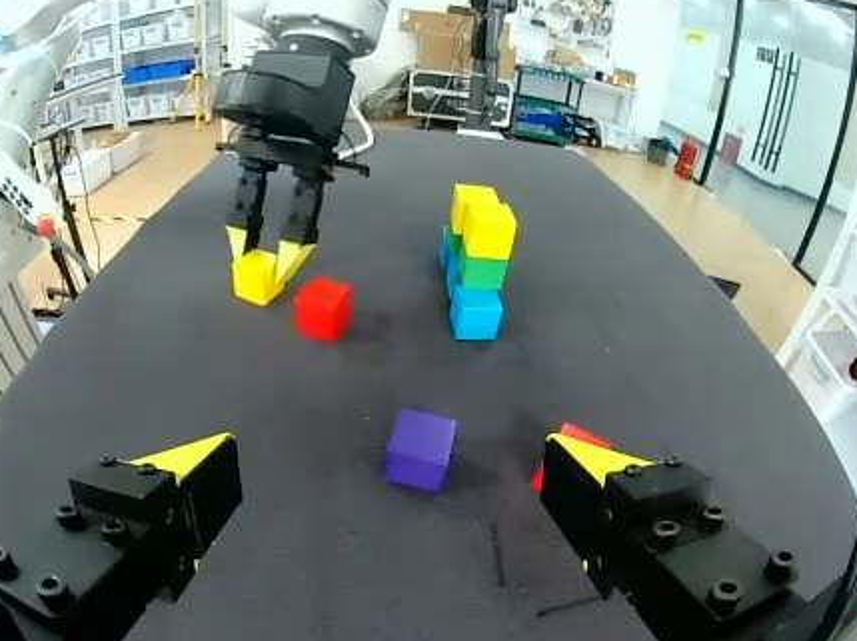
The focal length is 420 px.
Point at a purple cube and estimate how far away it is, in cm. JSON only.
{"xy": [420, 448], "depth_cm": 19.2}
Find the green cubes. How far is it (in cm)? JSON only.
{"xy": [478, 268], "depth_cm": 29.1}
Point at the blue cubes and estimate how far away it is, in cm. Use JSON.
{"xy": [474, 312], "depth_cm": 29.2}
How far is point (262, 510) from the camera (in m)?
0.183
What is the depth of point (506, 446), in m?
0.227
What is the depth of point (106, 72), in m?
3.684
